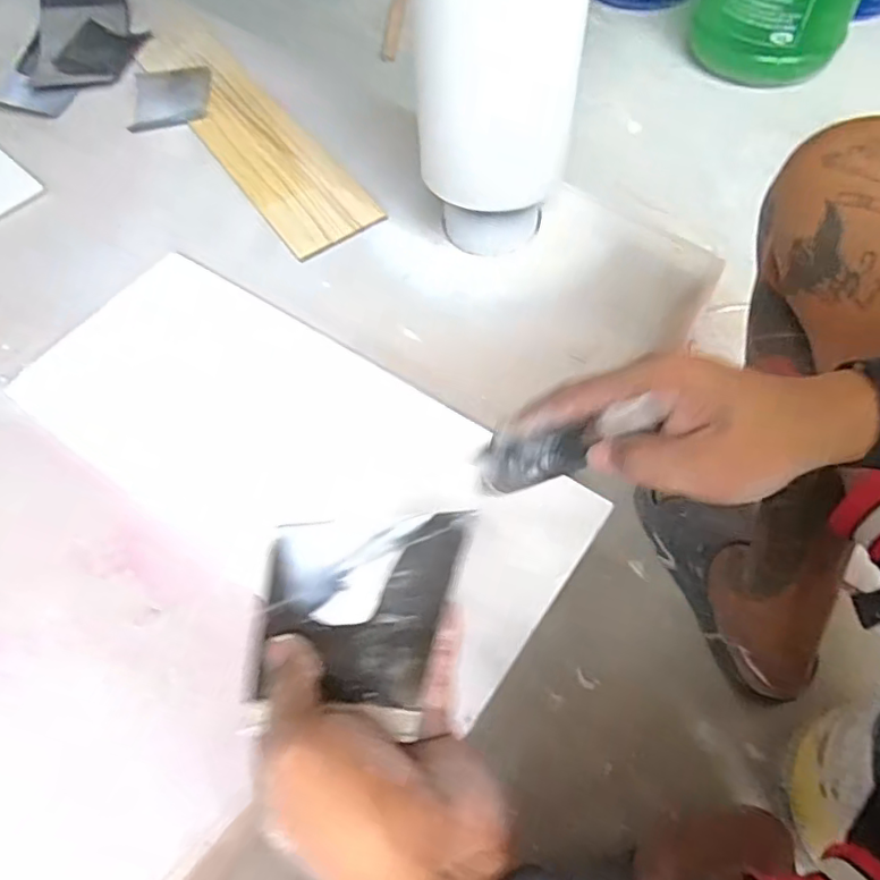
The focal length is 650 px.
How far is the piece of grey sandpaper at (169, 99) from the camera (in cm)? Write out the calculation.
Opposite edges: (135, 98), (209, 98)
True size ~ 11.0 cm
Size in pixels = 209 - 135 = 74 px
Depth = focal length * true size / size in pixels = 650 * 11.0 / 74 = 96.6 cm
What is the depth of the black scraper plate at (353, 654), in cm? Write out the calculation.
Opposite edges: (450, 510), (402, 742)
True size ~ 10.9 cm
Size in pixels = sqrt((450 - 402)**2 + (742 - 510)**2) = 237 px
Depth = focal length * true size / size in pixels = 650 * 10.9 / 237 = 29.9 cm
